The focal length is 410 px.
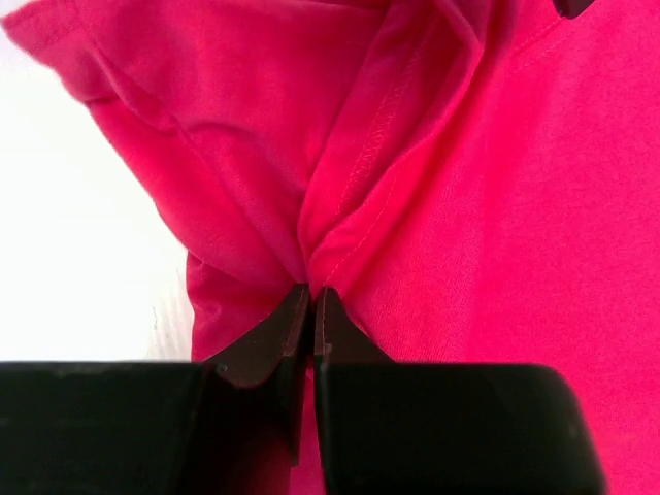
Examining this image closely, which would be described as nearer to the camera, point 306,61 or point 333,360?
point 333,360

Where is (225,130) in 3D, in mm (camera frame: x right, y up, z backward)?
(-37, 43, -142)

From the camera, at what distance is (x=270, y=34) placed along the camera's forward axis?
0.471 feet

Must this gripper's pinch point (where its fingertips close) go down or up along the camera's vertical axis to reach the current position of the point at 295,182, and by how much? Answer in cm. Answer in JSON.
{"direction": "up", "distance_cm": 4.1}

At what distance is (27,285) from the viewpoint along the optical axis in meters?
0.17

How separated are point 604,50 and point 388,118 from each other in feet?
0.30

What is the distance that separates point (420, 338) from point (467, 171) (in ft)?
0.20

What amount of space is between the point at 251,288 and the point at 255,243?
16mm

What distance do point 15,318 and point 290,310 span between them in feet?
0.44

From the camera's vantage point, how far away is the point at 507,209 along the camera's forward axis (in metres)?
0.15

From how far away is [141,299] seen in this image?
0.17m

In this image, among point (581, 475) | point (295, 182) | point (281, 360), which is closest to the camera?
point (581, 475)

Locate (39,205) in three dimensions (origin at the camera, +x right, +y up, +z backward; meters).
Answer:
(-0.123, 0.020, -0.169)

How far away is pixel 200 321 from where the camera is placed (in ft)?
0.47

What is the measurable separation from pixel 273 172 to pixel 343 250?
0.122ft

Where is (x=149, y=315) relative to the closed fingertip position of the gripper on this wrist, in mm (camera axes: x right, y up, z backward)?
(-68, -9, -16)

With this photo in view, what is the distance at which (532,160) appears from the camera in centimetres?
15.4

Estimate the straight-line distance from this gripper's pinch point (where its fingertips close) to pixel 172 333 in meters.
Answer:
0.06

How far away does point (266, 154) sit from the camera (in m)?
0.14

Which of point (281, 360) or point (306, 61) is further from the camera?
point (306, 61)

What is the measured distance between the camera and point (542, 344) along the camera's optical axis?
154 mm

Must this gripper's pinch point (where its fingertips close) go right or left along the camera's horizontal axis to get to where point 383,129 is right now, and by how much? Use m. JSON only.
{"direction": "right", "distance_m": 0.025}

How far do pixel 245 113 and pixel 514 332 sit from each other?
0.420 feet

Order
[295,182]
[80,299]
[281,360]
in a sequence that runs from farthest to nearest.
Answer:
[80,299]
[295,182]
[281,360]

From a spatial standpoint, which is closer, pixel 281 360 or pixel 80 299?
pixel 281 360

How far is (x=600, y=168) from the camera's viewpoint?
0.505 feet

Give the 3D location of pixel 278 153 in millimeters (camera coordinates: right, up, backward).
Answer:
(-18, 35, -141)
